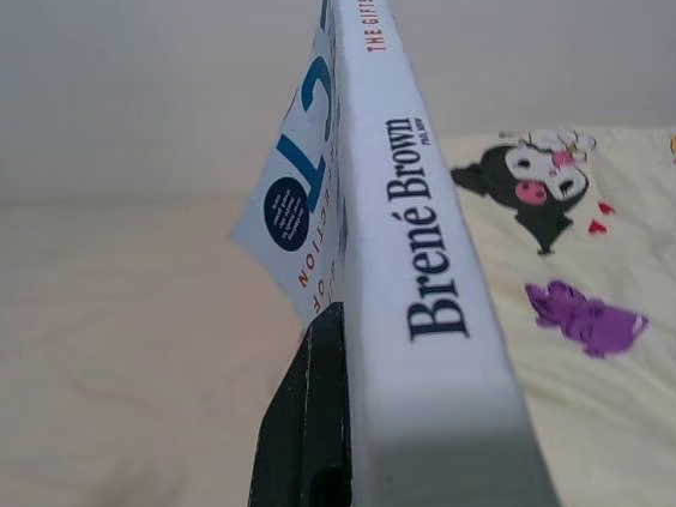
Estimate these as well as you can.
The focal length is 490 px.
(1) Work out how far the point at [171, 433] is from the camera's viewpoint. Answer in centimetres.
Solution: 47.8
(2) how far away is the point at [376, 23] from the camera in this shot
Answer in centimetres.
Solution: 12.9
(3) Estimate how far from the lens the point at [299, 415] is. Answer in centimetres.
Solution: 7.3
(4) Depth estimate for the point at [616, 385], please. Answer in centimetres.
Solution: 37.6
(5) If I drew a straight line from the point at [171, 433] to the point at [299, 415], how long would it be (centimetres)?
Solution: 46.2
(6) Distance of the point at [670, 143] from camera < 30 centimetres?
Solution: no
